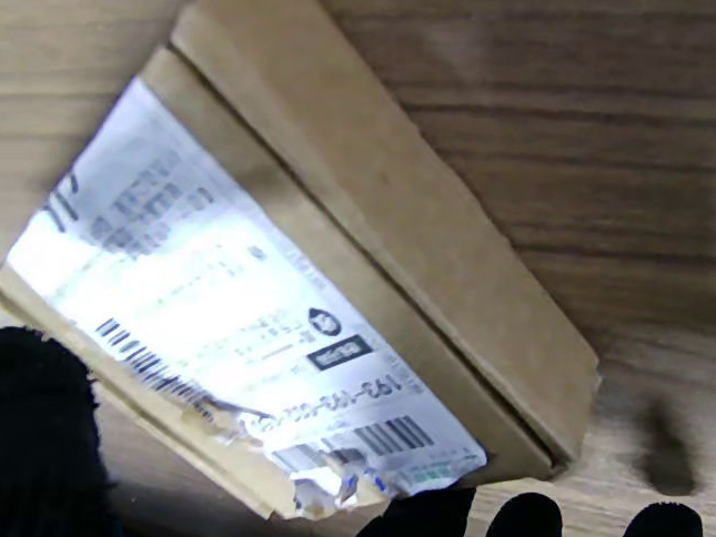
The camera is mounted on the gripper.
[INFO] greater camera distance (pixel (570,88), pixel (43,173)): pixel (43,173)
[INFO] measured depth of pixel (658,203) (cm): 10.7
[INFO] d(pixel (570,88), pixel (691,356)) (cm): 6.7
